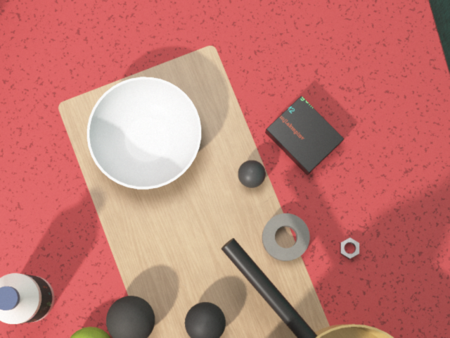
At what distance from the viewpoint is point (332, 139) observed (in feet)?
3.86

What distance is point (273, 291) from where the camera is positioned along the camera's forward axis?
1.06 metres

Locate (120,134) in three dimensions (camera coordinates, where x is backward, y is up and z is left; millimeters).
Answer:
(-1200, 51, 152)

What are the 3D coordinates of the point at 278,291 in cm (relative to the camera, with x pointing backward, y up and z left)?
(-106.6, -15.9, -6.9)

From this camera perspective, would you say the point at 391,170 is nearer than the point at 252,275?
No

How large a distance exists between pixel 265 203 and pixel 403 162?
21.1 centimetres

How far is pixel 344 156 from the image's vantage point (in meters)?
1.20

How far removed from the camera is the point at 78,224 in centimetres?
118.4

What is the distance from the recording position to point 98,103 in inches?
45.63

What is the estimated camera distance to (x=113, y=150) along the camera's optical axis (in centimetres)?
119.0

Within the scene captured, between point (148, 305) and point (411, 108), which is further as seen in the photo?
point (411, 108)

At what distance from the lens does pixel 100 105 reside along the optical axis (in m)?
1.17

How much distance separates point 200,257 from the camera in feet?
3.86

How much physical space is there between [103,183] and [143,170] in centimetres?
6.2

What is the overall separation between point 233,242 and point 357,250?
0.685 ft

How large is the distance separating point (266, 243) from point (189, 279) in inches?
4.77

